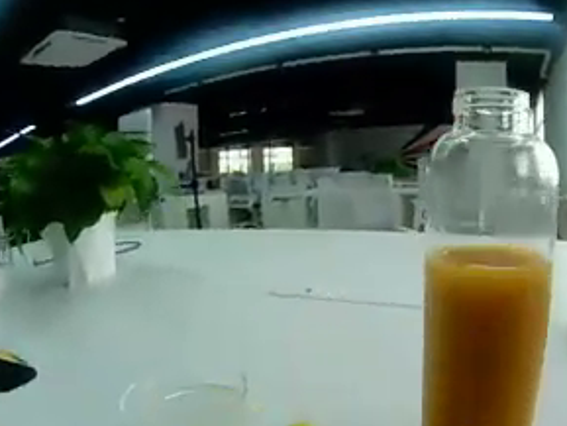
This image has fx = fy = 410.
* **Euclidean distance the potted plant seen at (77,187) to pixel (405,311) (inches):** 23.0
* **measured depth of the potted plant seen at (77,187) (inches):** 26.8
* **closer to viewer pixel (499,146) vs pixel (291,411):** pixel (499,146)
